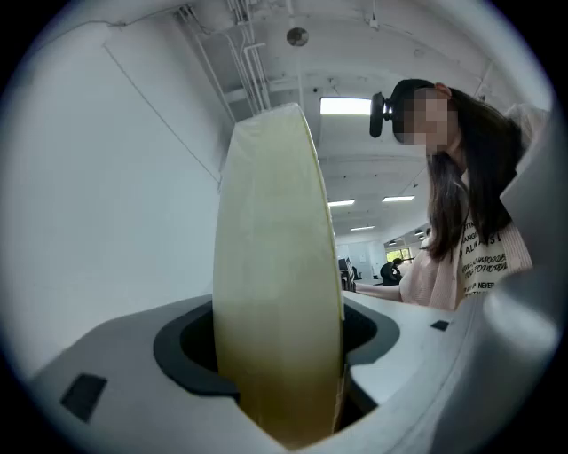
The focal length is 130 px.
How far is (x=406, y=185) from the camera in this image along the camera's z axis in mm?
3690

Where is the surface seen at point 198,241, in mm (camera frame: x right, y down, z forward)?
(-741, 133, 1041)

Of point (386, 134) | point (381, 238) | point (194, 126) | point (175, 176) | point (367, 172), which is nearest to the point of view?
point (175, 176)

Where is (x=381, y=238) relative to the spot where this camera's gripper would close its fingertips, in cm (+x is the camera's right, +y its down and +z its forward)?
(455.9, 50.1, 538.5)

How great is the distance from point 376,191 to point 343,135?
290.7cm

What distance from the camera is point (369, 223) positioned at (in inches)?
228.36

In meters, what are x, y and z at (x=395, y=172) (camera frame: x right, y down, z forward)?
(3.368, -1.637, 3.210)

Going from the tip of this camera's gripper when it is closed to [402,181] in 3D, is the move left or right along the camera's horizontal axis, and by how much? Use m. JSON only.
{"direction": "right", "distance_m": 3.971}

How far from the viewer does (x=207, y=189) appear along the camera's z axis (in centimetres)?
119.4

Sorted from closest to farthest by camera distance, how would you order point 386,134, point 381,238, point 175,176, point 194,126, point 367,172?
point 175,176 → point 194,126 → point 386,134 → point 367,172 → point 381,238

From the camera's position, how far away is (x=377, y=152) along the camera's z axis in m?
2.48

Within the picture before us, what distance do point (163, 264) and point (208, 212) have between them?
652 mm

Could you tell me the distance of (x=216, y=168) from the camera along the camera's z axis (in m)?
1.35

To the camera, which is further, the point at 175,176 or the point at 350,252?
the point at 350,252

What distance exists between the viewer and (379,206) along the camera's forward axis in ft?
16.06

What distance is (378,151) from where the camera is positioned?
2.42 metres

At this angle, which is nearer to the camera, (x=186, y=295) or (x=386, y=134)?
(x=186, y=295)

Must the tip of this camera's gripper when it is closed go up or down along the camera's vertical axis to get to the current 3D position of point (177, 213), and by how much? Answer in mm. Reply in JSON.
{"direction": "up", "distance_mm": 150}

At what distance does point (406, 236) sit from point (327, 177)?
17.903 feet

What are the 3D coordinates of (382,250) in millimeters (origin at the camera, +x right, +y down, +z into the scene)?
(4748, 1176, 5607)

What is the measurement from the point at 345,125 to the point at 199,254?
2898 millimetres

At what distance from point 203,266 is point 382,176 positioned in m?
4.82

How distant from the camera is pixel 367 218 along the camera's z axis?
224.61 inches

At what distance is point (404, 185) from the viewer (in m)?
3.70

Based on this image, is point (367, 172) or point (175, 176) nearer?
point (175, 176)

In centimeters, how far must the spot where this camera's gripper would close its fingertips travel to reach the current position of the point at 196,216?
120.8

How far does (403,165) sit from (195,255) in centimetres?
492.7
